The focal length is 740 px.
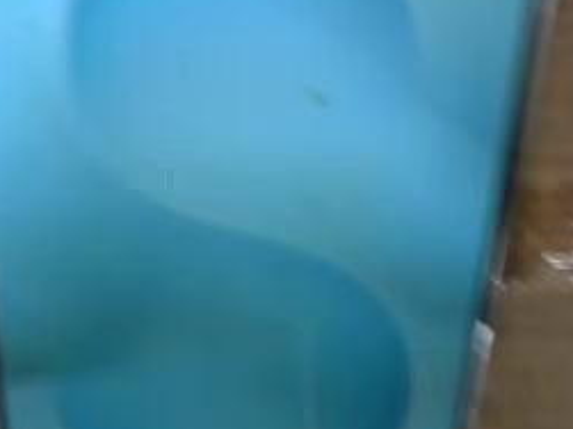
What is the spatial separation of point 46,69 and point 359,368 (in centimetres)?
6.3

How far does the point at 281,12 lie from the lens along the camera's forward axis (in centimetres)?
8.9

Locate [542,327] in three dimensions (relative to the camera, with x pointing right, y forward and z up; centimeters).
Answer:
(4.0, 11.7, -1.8)

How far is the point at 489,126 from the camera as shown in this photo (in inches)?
3.88

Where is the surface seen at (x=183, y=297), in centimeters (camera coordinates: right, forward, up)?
(-1.5, 10.6, -1.2)

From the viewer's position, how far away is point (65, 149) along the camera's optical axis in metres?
0.10

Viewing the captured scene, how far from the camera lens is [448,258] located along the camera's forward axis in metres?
0.11

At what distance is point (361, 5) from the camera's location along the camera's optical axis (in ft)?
0.29

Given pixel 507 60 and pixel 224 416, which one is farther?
pixel 224 416

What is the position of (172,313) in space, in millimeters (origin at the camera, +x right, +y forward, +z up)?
(-16, 107, -14)

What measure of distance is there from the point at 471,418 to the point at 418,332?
0.89 inches

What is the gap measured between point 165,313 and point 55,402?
24 mm

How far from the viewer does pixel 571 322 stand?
117mm

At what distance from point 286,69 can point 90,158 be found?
0.03 metres

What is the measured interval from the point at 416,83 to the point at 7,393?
7.7 cm

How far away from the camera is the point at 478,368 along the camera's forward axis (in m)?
0.12

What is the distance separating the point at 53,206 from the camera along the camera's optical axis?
9.9 centimetres

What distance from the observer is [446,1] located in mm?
90

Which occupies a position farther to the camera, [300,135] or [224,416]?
[224,416]

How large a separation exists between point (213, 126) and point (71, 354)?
0.138 feet
